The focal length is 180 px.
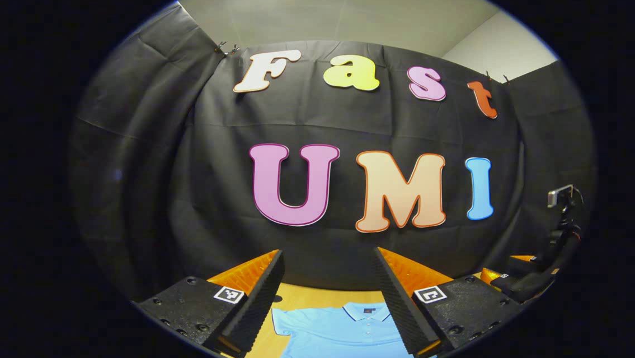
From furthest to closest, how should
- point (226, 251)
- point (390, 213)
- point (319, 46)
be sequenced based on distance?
1. point (319, 46)
2. point (226, 251)
3. point (390, 213)

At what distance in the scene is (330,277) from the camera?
561mm

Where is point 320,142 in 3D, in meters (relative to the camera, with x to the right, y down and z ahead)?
(0.010, -0.138, 0.586)

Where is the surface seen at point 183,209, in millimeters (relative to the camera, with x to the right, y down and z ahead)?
(-576, 151, 600)

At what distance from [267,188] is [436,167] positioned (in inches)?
23.20

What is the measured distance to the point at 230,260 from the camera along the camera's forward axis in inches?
23.47

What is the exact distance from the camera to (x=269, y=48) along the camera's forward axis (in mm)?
777

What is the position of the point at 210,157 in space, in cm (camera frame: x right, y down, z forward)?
(-43.8, -9.5, 62.7)

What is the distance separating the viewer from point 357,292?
547 millimetres

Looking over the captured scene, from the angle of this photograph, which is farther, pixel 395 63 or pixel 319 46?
pixel 319 46

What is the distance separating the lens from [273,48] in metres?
0.771

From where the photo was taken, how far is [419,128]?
1.835ft

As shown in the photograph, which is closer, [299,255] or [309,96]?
[299,255]

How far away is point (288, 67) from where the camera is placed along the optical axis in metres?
0.699

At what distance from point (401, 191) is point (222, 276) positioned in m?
0.551

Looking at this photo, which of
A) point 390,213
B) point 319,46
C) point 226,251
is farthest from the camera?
point 319,46

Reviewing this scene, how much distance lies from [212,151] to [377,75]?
79.5 cm

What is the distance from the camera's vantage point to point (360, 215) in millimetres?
545

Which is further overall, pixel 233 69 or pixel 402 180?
pixel 233 69

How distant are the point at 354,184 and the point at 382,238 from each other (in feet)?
0.735

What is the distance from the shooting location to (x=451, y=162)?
0.512m

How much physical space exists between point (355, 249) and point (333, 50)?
3.386 feet

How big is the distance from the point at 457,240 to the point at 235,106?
110.2 centimetres
